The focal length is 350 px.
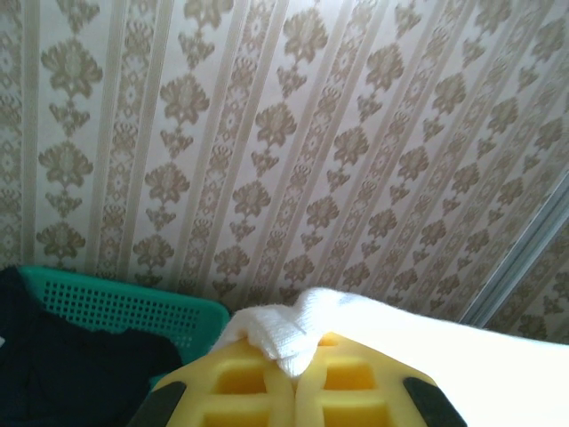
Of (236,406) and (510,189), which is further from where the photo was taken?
(510,189)

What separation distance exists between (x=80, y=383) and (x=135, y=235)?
0.751 ft

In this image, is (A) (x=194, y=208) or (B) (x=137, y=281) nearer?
(A) (x=194, y=208)

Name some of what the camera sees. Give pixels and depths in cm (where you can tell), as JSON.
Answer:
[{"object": "dark shirt", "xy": [53, 356], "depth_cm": 50.4}, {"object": "teal mesh basket", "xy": [116, 307]}]

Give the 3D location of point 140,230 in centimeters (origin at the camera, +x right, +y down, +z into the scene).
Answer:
(-24.8, 2.8, 57.9)

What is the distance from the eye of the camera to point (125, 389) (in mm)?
506

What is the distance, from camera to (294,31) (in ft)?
1.592

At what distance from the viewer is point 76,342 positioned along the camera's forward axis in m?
0.546

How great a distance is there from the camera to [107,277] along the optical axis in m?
0.607

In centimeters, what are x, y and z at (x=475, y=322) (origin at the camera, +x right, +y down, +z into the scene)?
(51.6, 29.8, 94.5)

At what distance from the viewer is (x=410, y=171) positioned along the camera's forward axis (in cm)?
66.2

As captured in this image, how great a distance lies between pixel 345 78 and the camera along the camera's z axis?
1.766ft

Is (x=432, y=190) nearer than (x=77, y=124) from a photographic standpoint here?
No

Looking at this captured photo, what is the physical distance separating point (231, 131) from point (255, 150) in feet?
0.166

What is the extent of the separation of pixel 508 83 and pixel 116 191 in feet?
2.295

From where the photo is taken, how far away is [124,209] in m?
0.554

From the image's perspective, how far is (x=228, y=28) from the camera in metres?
0.463

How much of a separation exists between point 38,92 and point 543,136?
888 millimetres
